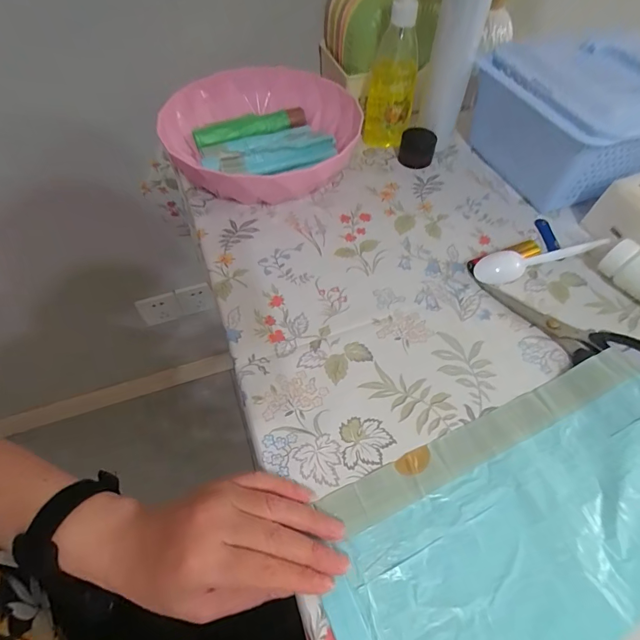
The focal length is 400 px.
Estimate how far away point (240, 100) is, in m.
0.469
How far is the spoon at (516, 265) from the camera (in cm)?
41.6
